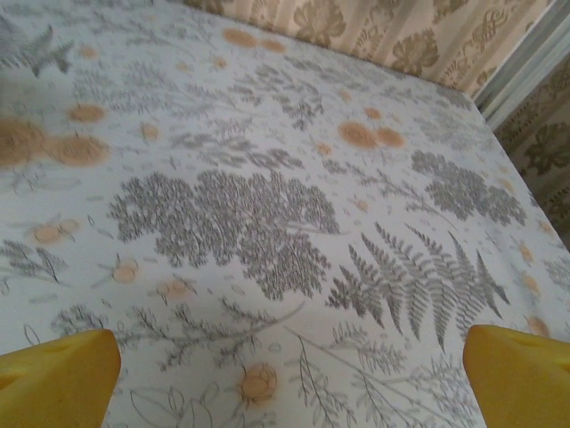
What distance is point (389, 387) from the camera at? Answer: Approximately 19.6 centimetres.
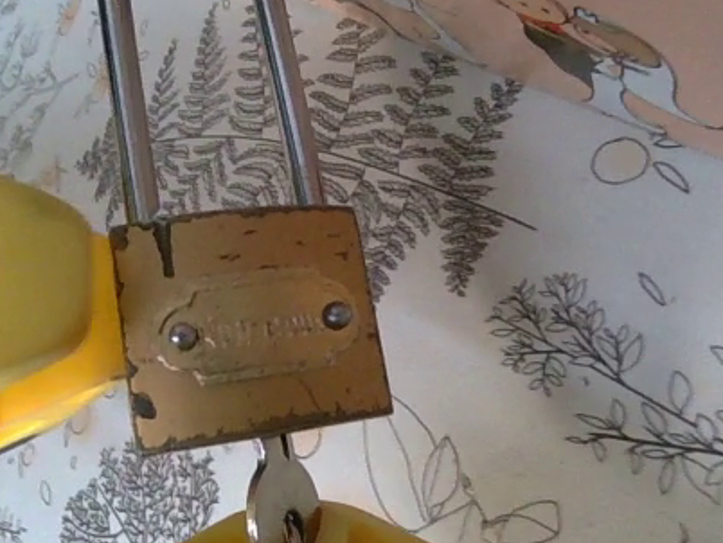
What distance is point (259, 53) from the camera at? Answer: Approximately 18.0 centimetres.
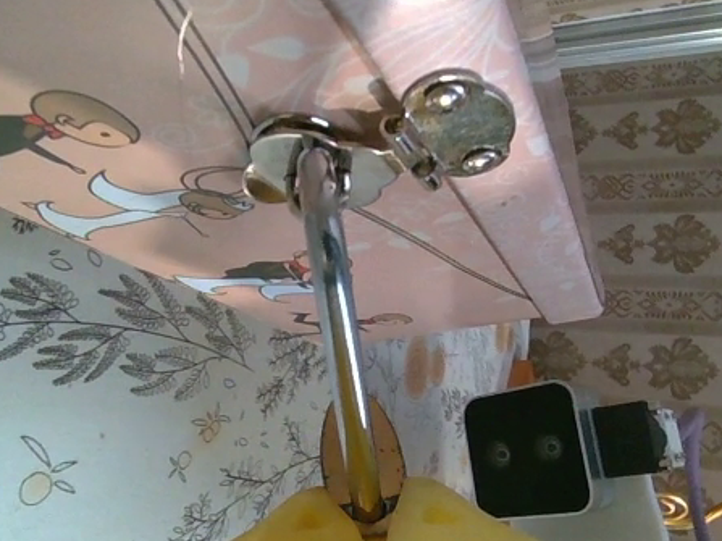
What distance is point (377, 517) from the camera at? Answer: Approximately 8.1 centimetres.
